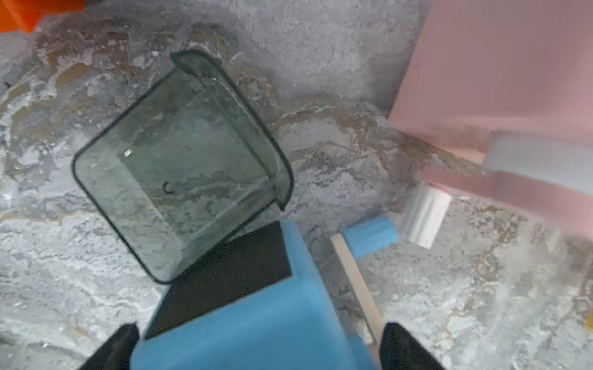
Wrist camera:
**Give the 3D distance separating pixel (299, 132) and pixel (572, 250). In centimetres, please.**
Estimated: 12.1 cm.

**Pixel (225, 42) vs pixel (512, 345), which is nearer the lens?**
Going with pixel (225, 42).

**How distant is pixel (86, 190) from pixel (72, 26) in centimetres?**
Just about 6.0 cm.

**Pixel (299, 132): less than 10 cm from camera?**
No

